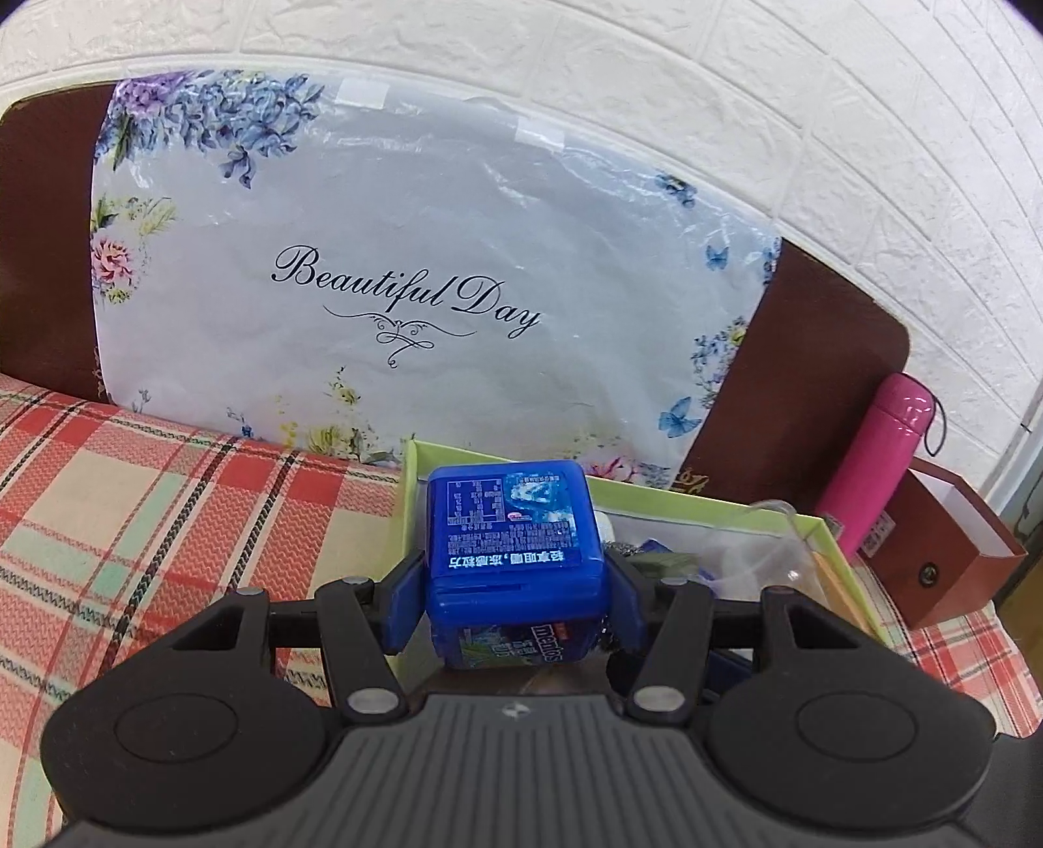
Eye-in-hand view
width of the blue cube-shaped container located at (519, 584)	4.9 centimetres
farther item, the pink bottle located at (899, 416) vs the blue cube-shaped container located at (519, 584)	the pink bottle
